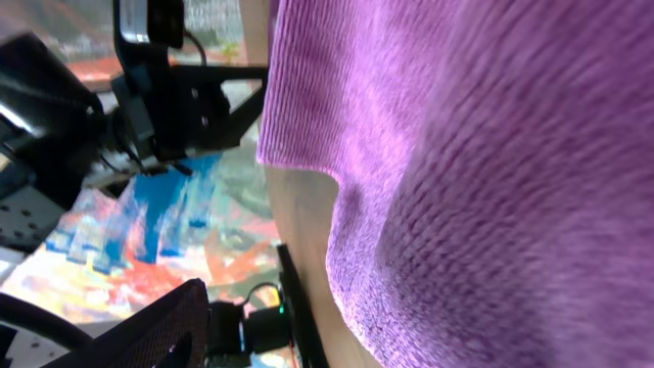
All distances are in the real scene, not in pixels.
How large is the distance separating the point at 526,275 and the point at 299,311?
0.47 metres

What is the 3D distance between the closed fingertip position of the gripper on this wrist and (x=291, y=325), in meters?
0.42

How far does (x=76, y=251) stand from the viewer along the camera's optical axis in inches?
49.18

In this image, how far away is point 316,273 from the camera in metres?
0.35

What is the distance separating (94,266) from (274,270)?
0.72m

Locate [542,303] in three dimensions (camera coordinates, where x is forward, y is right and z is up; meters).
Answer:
(0.062, 0.041, -0.023)

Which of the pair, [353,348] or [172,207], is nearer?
[353,348]

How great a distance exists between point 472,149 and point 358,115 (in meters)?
0.08

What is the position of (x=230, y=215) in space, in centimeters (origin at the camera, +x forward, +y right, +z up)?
(137.8, -38.9, -13.5)

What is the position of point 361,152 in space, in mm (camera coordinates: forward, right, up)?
(143, 16, 13)

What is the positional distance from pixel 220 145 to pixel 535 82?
225 millimetres

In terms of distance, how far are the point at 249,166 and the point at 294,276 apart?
2.664 ft

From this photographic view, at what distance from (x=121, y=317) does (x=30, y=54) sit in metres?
1.55

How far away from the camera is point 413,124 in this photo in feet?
0.33

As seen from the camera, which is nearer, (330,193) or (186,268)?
(330,193)

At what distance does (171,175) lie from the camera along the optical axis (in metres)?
1.25

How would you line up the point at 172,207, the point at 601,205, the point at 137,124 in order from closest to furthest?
the point at 601,205 → the point at 137,124 → the point at 172,207

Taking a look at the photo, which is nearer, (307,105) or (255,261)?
(307,105)

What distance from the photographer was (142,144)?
0.732 ft

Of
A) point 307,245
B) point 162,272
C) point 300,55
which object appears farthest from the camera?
point 162,272

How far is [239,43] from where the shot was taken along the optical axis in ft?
3.69

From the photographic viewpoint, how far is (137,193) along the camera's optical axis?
4.068 feet

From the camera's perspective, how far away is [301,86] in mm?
154

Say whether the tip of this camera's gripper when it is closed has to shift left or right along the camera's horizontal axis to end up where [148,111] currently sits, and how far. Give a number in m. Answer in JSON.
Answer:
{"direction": "left", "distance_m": 0.117}

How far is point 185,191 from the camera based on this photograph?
1.29 meters

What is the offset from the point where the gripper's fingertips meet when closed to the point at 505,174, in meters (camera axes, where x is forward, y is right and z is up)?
(-0.033, 0.034, 0.036)

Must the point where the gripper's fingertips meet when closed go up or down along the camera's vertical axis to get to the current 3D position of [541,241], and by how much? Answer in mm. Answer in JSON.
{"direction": "up", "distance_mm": 24}
